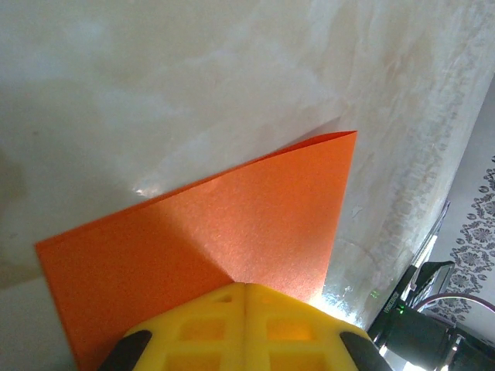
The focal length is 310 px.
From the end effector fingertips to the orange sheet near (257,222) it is 0.026 metres.
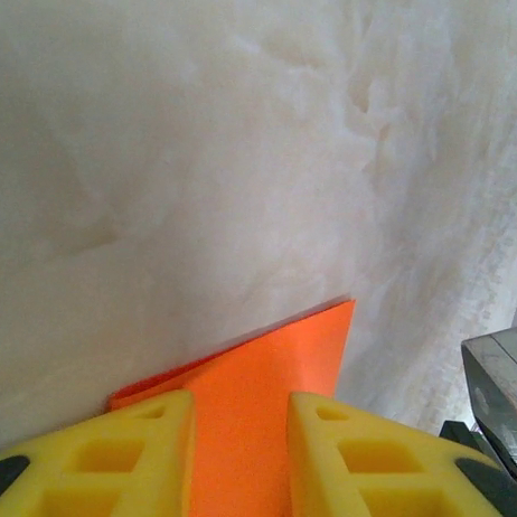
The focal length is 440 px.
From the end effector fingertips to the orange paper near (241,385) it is 0.019 metres.
